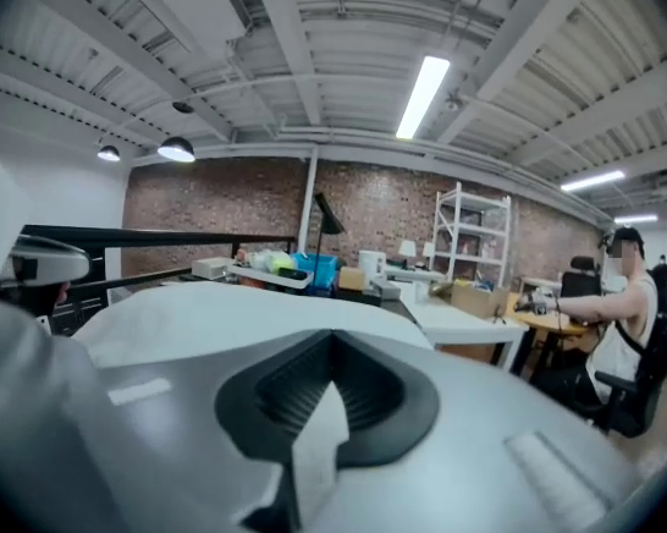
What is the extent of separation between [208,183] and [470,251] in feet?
16.78

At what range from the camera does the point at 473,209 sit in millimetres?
2596

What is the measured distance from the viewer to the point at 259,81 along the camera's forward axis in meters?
1.23

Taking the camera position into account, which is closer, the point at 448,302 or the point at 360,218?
the point at 448,302

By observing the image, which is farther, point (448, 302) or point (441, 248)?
point (441, 248)

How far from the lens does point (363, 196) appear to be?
2.82 meters

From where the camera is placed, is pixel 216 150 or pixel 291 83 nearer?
pixel 291 83

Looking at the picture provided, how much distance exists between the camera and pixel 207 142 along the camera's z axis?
295.7 cm

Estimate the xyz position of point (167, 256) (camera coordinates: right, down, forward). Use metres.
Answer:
(-3.792, -0.126, 3.390)

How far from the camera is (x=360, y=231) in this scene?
9.508 feet

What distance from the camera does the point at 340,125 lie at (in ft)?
8.26

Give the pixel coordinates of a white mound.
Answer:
[214, 309]

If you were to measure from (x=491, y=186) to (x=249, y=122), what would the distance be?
15.115ft

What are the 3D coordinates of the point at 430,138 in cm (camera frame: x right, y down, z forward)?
(152.9, -193.6, 225.0)

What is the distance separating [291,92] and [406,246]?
2556 millimetres

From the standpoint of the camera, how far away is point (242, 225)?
3.10m

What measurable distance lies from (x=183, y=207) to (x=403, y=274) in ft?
14.49

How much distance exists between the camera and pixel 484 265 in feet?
9.01
